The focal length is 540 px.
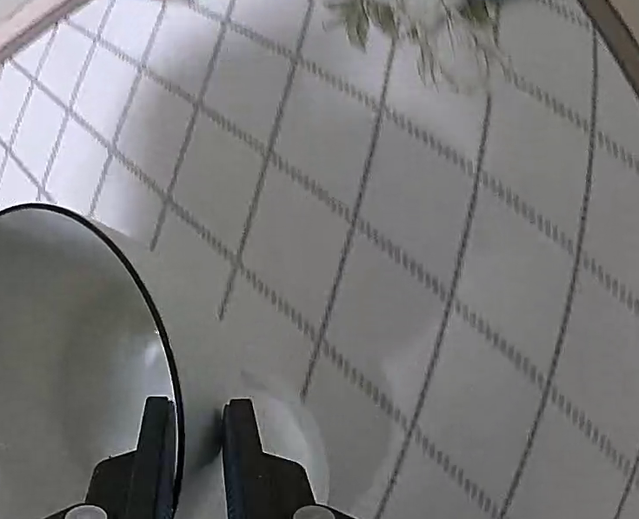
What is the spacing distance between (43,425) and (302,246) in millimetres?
160

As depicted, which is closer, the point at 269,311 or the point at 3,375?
the point at 3,375

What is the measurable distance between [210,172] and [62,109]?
0.151m

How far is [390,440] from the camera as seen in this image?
248 mm

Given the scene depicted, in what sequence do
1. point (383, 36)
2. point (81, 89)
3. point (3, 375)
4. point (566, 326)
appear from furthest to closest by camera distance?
point (81, 89) → point (383, 36) → point (566, 326) → point (3, 375)

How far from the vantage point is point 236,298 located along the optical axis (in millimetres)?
287

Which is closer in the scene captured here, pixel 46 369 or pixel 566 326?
pixel 46 369

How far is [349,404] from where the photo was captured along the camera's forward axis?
0.257 meters

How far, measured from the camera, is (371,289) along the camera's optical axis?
26.7 centimetres

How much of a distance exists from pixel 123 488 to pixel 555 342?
8.30 inches

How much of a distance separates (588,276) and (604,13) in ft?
0.497

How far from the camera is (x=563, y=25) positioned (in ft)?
0.859

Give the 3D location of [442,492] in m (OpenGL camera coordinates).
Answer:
(0.063, -0.108, -0.235)

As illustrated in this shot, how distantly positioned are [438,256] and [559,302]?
0.211ft

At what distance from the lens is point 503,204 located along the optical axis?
0.839 feet

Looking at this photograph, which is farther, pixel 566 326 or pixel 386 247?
pixel 386 247

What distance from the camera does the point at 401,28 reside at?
29.0 centimetres

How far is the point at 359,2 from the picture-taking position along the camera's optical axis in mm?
302

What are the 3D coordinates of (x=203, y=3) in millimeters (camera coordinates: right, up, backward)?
(-72, 179, -339)

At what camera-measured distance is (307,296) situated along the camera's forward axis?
0.275 metres

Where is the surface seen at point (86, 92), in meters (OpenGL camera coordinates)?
(-0.166, 0.126, -0.356)

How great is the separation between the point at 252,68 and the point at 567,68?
186 mm

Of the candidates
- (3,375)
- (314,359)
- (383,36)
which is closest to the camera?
(3,375)
